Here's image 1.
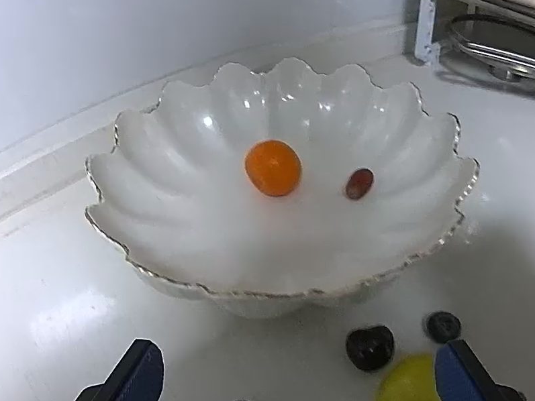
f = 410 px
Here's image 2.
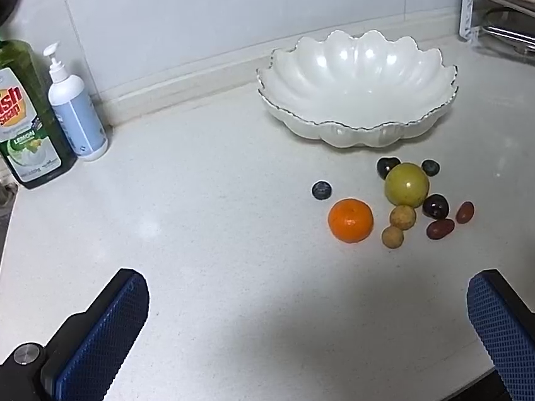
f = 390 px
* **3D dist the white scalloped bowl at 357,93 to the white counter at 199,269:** 36.5 centimetres
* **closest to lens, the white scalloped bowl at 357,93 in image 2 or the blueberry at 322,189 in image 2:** The blueberry
